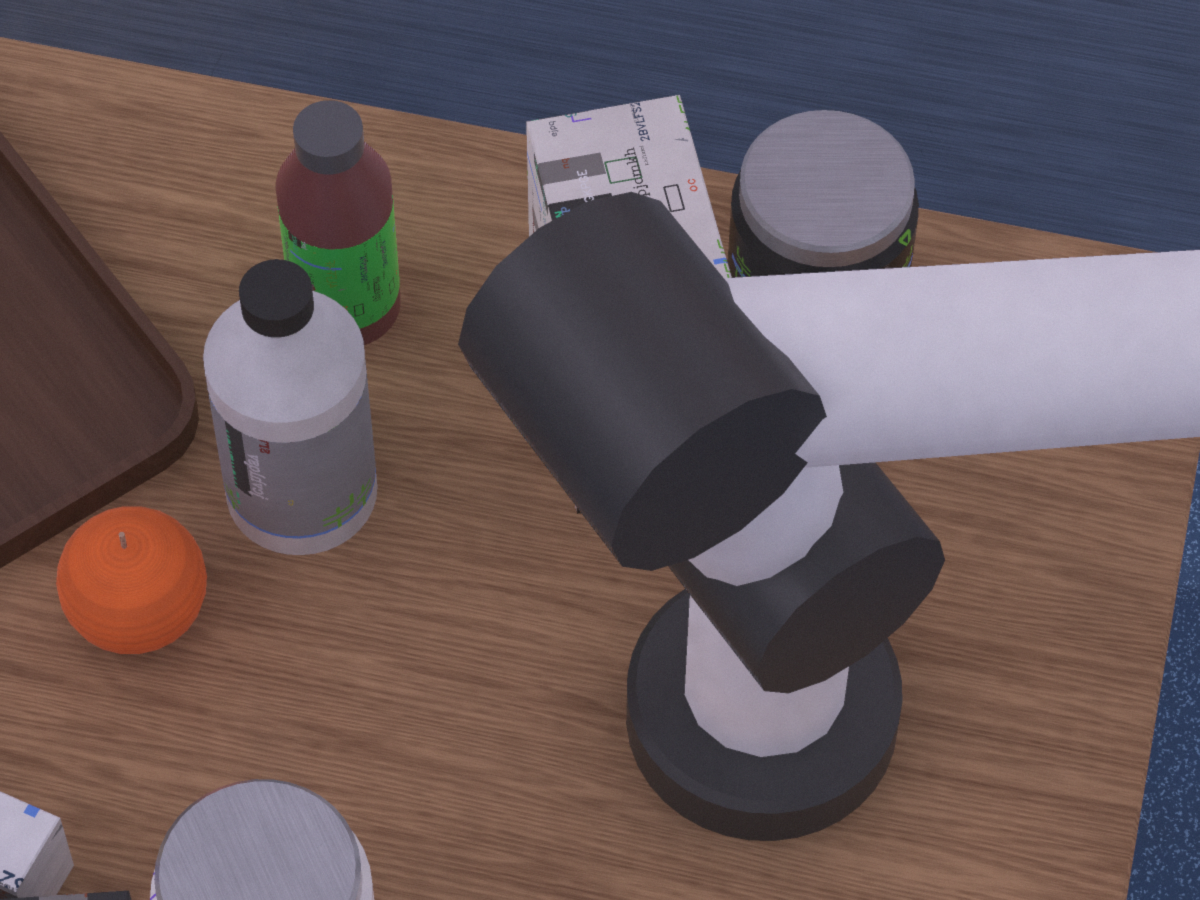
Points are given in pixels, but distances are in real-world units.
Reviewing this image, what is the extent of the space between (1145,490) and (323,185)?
15.38 inches

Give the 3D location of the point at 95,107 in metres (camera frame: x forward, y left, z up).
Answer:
(1.717, 0.241, 0.163)

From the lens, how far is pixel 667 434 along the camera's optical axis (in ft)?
3.896

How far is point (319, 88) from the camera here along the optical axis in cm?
212.7

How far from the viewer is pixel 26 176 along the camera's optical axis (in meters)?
1.675

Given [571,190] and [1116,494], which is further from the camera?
[1116,494]

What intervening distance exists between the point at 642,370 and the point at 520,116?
3.038ft

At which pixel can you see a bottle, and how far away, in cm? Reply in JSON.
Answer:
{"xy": [291, 413], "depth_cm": 149.4}

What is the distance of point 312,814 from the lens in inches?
54.79

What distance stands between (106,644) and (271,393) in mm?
138

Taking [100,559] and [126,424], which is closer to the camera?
[100,559]

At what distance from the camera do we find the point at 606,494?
1201 millimetres

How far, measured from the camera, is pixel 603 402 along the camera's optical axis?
1.199 m

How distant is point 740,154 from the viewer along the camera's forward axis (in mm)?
2089

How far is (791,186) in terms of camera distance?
1.561m

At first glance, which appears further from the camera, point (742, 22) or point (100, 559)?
point (742, 22)

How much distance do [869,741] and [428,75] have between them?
0.709m

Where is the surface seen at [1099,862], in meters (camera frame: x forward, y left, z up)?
(1.516, -0.210, -0.174)
